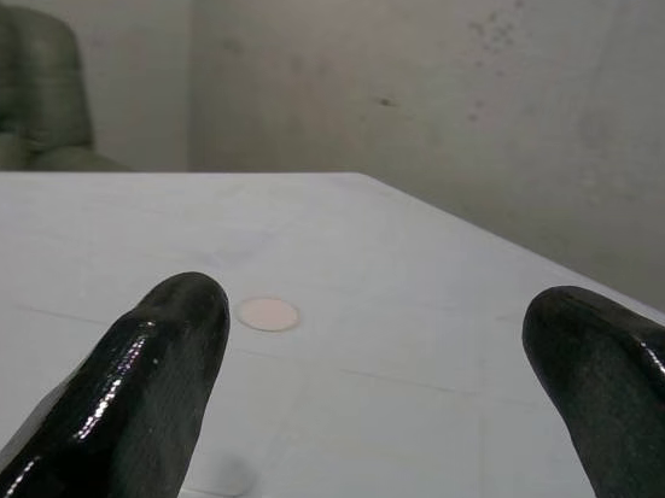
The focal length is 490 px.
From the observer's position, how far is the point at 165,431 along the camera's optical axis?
0.232 feet

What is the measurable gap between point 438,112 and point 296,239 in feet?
1.431

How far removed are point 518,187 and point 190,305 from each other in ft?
2.599

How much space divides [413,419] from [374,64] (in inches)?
30.51

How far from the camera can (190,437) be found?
8.1cm

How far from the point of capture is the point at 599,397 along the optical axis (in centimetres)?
7.6

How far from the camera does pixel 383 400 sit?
311 mm

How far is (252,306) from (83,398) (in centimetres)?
33.5

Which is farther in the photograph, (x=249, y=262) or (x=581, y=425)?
(x=249, y=262)

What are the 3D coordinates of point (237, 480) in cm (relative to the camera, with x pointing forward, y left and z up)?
(23.8, 4.7, -11.4)

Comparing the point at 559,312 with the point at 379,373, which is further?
the point at 379,373

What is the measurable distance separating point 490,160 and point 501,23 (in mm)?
217

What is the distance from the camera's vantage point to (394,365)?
0.347 metres

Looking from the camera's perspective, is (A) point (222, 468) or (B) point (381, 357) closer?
(A) point (222, 468)

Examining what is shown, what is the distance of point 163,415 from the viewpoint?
0.069 metres

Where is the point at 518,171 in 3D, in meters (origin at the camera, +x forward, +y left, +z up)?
(0.793, -0.305, 0.127)

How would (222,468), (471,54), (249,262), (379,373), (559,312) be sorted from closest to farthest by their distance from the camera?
(559,312) < (222,468) < (379,373) < (249,262) < (471,54)

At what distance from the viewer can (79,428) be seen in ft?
0.188

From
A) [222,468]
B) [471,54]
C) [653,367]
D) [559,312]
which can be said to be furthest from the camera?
[471,54]

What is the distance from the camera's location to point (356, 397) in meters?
0.310

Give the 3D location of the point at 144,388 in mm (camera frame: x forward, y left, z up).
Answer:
(64, 25, -18)

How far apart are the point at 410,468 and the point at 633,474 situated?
0.211 m

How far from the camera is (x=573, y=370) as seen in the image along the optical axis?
0.083m
